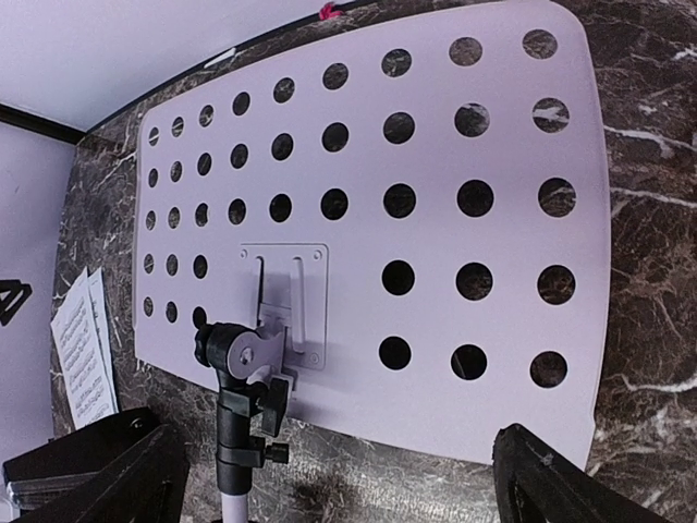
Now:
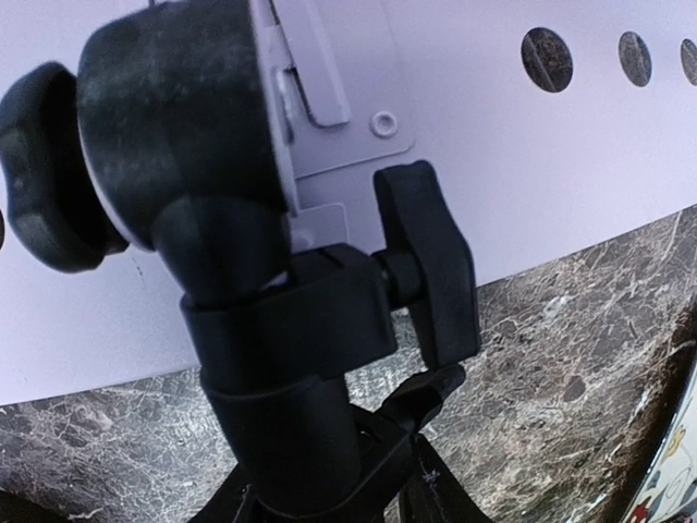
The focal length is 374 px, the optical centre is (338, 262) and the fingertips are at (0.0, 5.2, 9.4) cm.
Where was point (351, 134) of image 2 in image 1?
[304, 357]
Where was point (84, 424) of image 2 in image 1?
[209, 402]
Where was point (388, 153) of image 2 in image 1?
[314, 368]
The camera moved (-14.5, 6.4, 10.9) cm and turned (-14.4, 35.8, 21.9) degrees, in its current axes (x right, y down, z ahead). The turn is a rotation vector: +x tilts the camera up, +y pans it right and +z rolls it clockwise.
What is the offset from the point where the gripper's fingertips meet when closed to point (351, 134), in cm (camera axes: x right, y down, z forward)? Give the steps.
Same point in image 1: (304, 357)
Lens distortion: small
Without the rotation = (304, 357) rotated by (14.4, -35.8, -21.9) degrees = (62, 332)
Parallax in x = 62 − 351 = -289 px
Pixels from centre = 62 − 338 = -276 px
Depth = (focal length × move right − pixels from centre × move ahead) ÷ parallax = (374 × (-14.5) − (-276) × 10.9) ÷ (-289) = (-5423 − (-3008.4)) ÷ (-289) = -2414.6 ÷ (-289) = 8.4 cm
Right of the camera = (x − centre x) × depth ÷ focal length = (351 − 338) × 8.4 ÷ 374 = 0.3 cm
Down from the camera = (y − centre y) × depth ÷ focal length = (134 − 262) × 8.4 ÷ 374 = -2.9 cm
Offset = (right, down, depth) − fingertips = (0.3, -2.9, 8.4) − (0.0, 5.2, 9.4) = (0.3, -8.1, -1.0) cm
Between the fingers? no
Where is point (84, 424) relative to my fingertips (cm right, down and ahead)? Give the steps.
Same point in image 1: (209, 402)
Lens distortion: too large to triangulate
Depth by eye ≈ 14.0 cm
Right of the camera ≈ -12.3 cm
Down from the camera ≈ 7.8 cm
Offset = (right, down, depth) − fingertips = (-12.3, 7.8, 14.0) − (0.0, 5.2, 9.4) = (-12.3, 2.6, 4.6) cm
Between the fingers? no
